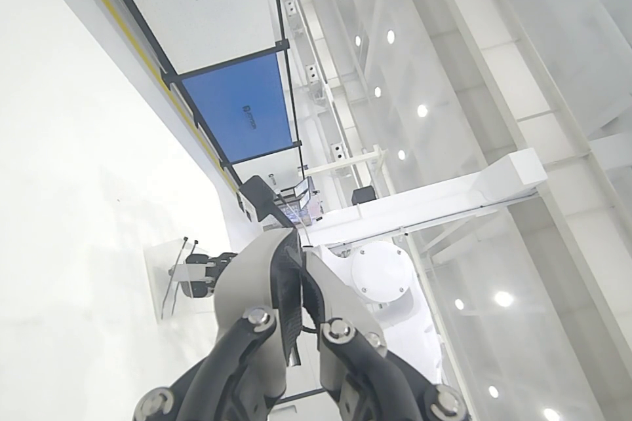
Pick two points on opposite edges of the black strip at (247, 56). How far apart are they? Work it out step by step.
True span ~ 81.6 cm
Edges: (179, 79), (288, 43)
Apparent span = sqrt((288 - 179)**2 + (79 - 43)**2) = 115 px
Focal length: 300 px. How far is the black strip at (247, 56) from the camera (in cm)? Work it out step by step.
Depth = focal length * true span / apparent span = 300 * 81.6 / 115 = 212.9 cm
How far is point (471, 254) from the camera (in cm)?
392.7
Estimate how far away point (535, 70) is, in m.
2.72
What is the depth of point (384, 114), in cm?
488.3
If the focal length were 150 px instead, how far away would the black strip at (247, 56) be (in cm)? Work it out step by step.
Depth = focal length * true span / apparent span = 150 * 81.6 / 115 = 106.4 cm
